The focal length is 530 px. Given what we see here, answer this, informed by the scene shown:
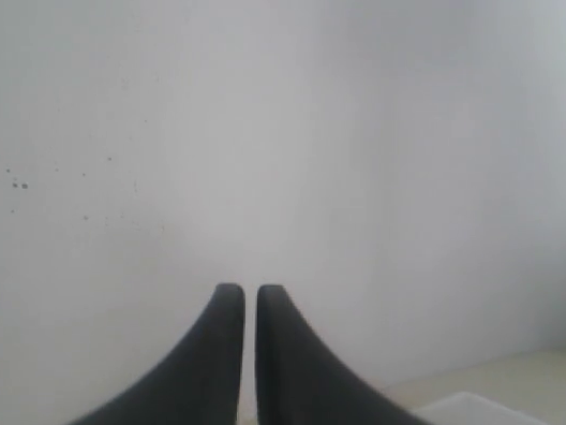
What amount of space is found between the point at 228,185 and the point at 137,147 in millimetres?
123

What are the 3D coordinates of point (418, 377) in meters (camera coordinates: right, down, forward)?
(0.212, 0.258, 0.853)

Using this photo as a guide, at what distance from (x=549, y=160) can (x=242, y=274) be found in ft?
1.884

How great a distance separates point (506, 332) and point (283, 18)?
0.639 m

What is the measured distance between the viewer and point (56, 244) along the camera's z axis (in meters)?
0.580

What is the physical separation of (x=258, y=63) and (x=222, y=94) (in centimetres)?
6.3

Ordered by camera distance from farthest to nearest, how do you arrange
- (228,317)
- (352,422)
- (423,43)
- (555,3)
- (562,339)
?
(562,339) → (555,3) → (423,43) → (228,317) → (352,422)

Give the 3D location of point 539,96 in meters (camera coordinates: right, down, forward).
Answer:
(0.418, -0.191, 0.887)

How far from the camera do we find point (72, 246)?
1.928ft

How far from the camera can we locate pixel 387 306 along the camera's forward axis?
2.651 feet

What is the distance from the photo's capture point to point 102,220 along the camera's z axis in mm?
600

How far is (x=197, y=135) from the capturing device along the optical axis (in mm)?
639

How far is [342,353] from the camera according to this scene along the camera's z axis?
783mm

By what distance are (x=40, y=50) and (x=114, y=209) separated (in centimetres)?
18.7

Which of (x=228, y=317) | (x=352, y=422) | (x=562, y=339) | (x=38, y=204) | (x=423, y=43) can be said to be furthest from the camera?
(x=562, y=339)

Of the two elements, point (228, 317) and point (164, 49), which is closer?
point (228, 317)

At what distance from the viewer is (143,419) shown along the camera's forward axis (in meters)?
0.063

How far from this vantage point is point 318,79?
0.700m

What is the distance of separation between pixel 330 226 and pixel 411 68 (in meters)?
0.256

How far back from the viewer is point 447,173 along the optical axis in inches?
32.39

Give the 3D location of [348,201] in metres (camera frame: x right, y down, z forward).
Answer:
(0.093, -0.016, 0.750)

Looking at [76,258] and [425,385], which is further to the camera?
[425,385]

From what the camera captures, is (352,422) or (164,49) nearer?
(352,422)
